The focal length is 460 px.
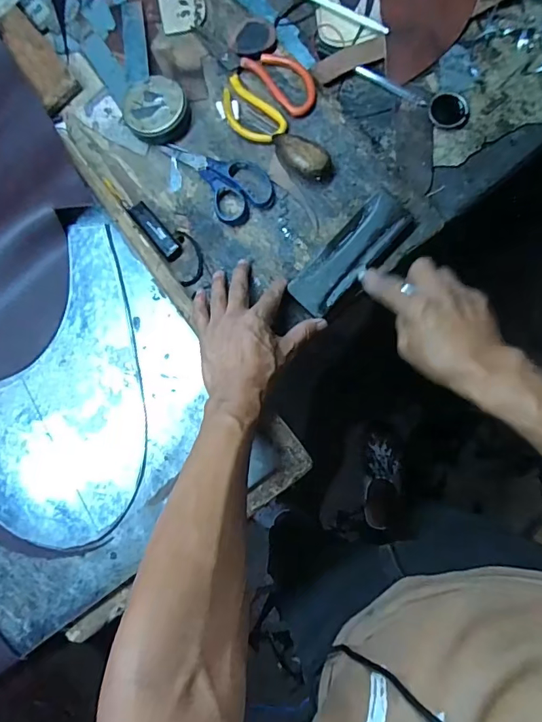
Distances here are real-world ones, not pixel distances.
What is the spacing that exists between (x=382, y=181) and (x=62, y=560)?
0.537 m

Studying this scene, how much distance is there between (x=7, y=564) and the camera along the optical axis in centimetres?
49.9

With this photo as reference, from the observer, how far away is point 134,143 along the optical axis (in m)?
0.565

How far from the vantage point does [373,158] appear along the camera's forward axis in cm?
51.4

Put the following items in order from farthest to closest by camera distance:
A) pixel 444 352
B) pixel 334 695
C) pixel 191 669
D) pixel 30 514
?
pixel 30 514 > pixel 444 352 > pixel 334 695 > pixel 191 669

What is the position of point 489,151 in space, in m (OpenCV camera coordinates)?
(0.243, -0.234, 0.512)

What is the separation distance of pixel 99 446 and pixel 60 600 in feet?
0.530

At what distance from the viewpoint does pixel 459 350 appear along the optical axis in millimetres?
394

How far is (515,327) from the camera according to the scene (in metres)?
1.205

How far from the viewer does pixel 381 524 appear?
4.104 feet

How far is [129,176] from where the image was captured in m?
0.561

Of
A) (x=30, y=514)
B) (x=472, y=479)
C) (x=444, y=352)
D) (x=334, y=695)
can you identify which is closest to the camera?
(x=334, y=695)

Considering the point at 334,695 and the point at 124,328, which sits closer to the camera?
the point at 334,695

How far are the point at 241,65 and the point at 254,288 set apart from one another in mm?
268

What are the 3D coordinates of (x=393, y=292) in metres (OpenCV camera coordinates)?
(0.117, -0.066, 0.437)

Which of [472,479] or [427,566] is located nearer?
[427,566]

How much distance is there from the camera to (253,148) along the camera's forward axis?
0.531 meters

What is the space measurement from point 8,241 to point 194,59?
31.1cm

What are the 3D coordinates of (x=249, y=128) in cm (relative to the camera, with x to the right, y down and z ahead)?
(-2.6, -27.1, 53.5)

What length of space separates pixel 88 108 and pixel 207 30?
176mm

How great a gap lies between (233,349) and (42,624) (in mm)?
355

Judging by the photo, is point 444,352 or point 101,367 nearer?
point 444,352

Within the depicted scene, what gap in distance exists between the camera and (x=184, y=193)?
1.786 feet
